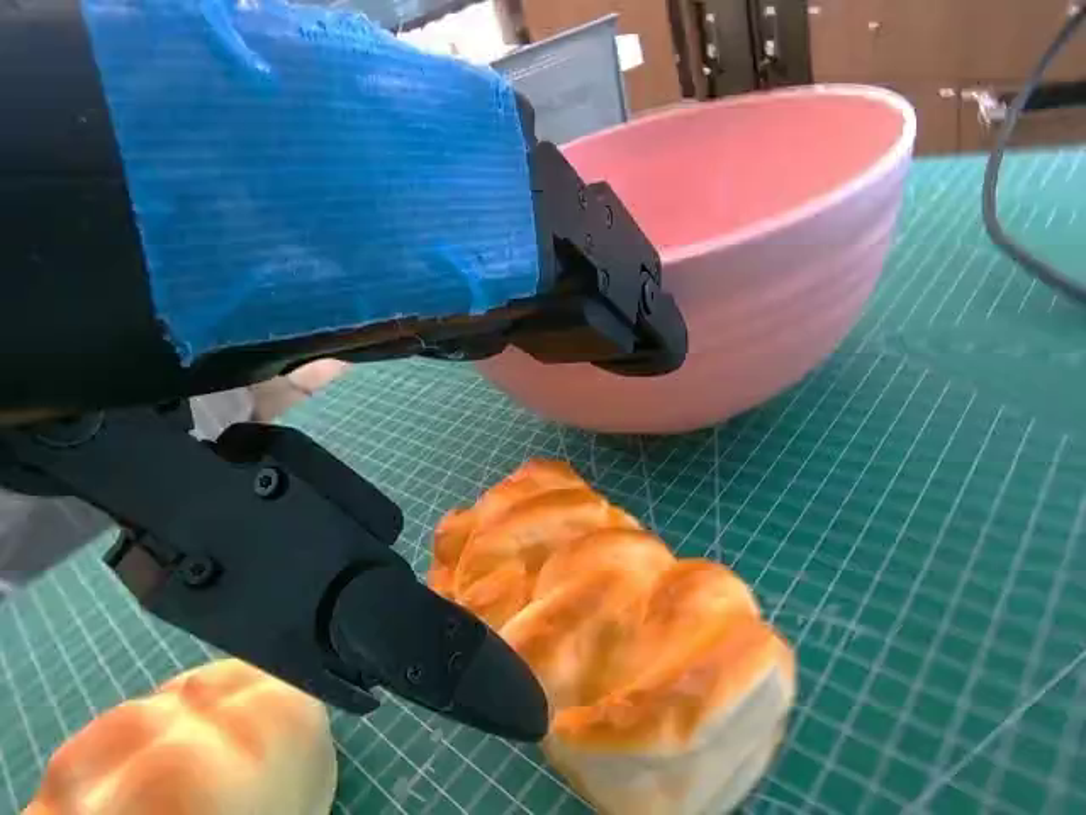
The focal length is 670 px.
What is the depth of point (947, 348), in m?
0.27
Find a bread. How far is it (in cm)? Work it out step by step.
Pixel: (224, 742)
Opposite edges: (72, 736), (330, 736)
Size in the image = 330 - 72 = 258 px
True size ~ 6.3 cm
Depth = focal length * true size / size in the image = 670 * 6.3 / 258 = 16.4 cm
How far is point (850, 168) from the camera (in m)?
0.27
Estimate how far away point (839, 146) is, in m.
0.28
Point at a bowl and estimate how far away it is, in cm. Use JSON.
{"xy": [764, 196], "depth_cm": 32.0}
